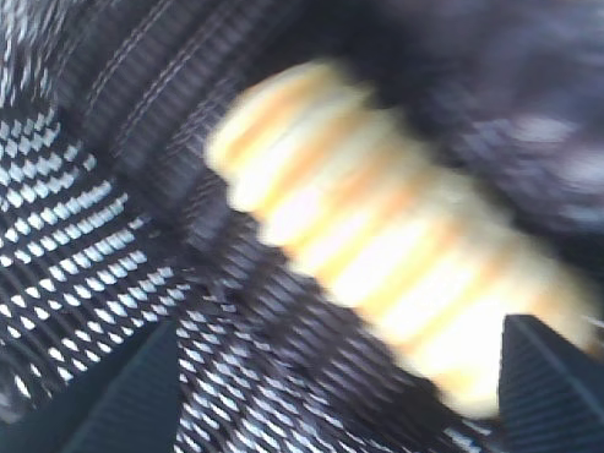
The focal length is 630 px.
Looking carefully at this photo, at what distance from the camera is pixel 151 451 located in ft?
0.353

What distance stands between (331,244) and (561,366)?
0.110 meters

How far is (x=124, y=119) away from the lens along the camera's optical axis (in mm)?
243

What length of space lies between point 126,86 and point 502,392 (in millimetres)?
181

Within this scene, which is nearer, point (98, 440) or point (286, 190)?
point (98, 440)

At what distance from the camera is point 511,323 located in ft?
0.374

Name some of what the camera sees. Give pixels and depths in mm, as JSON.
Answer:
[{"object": "long bread", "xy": [385, 230], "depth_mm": 197}]

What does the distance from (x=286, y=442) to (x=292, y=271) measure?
2.52 inches

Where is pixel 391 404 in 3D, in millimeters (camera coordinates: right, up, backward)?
(34, -67, -239)

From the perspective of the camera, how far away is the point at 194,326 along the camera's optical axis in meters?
0.241

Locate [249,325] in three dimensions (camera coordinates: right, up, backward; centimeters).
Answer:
(-2.0, -3.8, -24.4)

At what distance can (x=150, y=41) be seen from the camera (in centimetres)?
23.6

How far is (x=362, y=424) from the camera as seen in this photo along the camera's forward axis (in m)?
0.241

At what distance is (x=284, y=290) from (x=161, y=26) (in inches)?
4.30

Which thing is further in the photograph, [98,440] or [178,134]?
[178,134]

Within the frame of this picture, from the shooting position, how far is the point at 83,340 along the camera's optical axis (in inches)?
8.34

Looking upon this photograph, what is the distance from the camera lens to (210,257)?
244 mm
